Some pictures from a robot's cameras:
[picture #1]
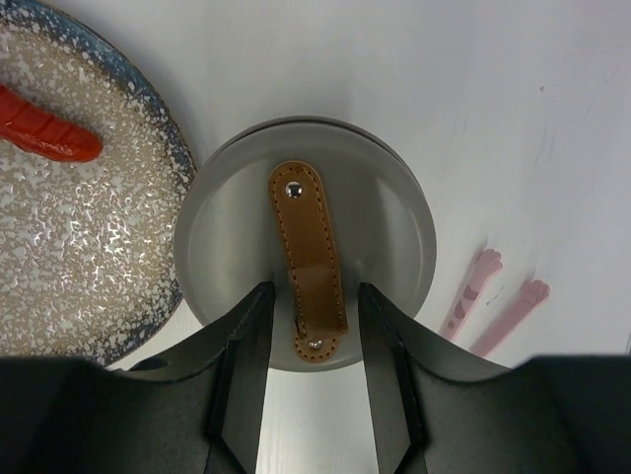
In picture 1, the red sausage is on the left.
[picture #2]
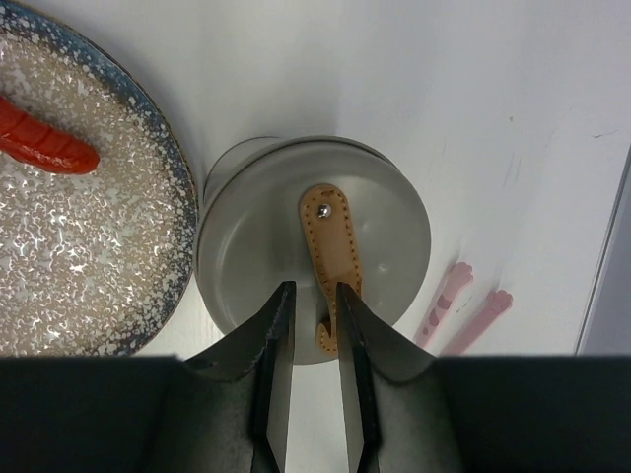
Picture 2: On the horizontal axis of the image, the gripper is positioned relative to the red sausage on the right.
